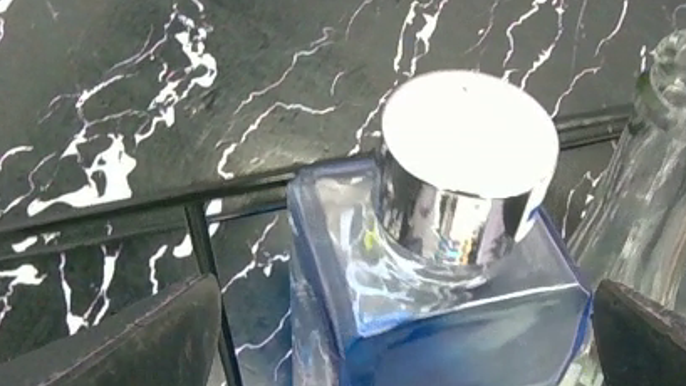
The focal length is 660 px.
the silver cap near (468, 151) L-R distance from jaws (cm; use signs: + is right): 1.2
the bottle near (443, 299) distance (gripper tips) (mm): 16
